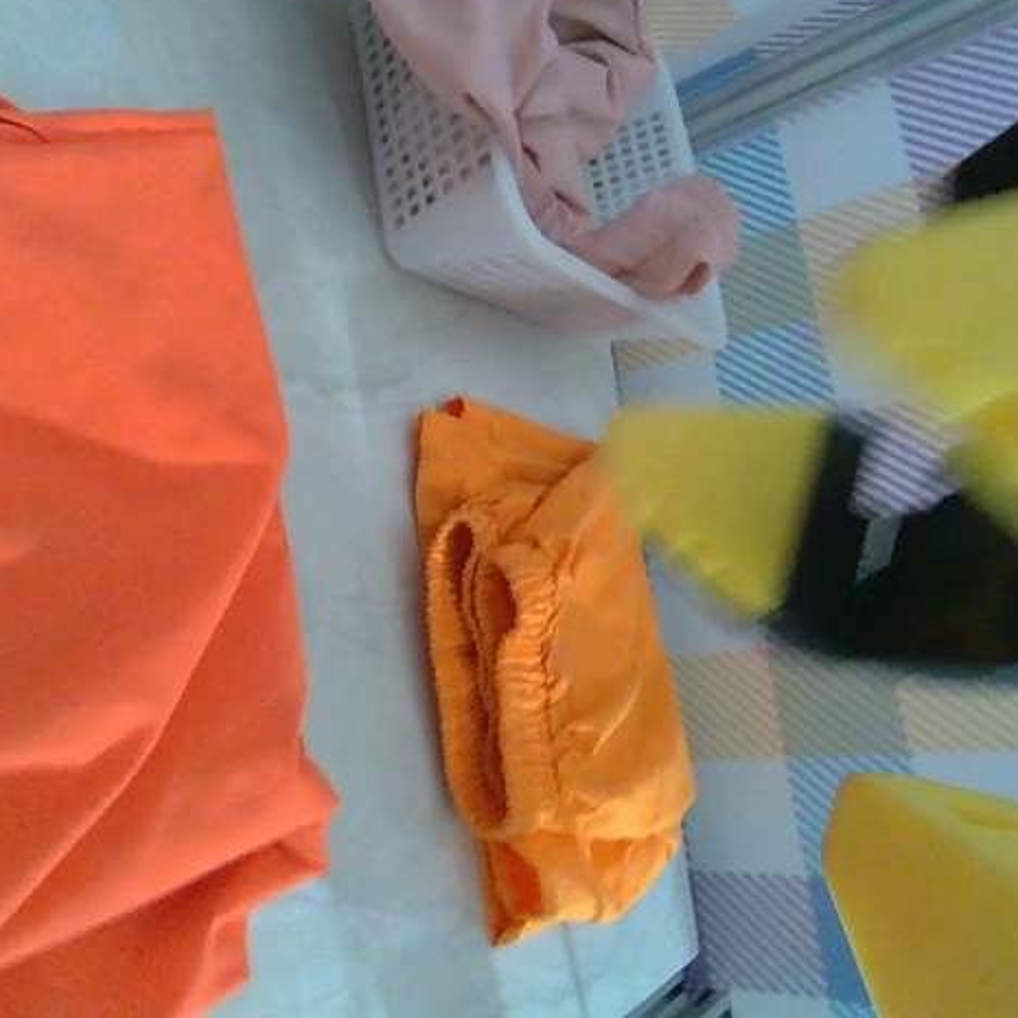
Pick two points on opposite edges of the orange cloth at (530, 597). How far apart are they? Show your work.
Actual size ~ 30.4 cm
Opposite edges: (489, 410), (602, 920)
Size in pixels = sqrt((602 - 489)**2 + (920 - 410)**2) = 522 px
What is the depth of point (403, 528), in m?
0.464
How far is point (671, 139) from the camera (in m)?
0.700
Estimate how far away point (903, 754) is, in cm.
63.0
